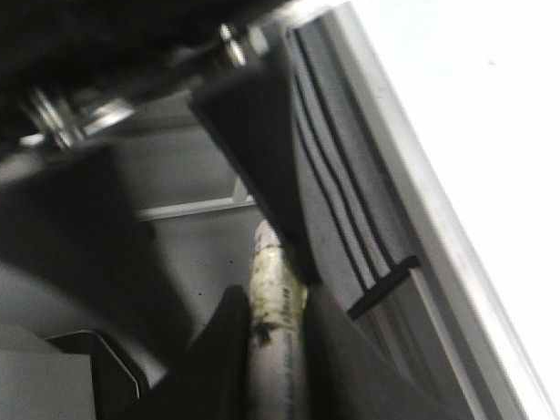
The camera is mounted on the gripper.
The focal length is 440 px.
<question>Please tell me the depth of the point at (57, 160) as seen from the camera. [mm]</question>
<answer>around 114 mm</answer>
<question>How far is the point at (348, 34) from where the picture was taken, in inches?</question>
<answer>around 16.9 in</answer>
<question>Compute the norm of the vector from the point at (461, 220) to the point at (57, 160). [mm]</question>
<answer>around 291 mm</answer>
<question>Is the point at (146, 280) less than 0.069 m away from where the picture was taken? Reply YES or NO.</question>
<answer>NO</answer>
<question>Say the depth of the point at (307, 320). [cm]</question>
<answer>around 9.8 cm</answer>
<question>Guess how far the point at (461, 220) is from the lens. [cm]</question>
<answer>around 33.3 cm</answer>
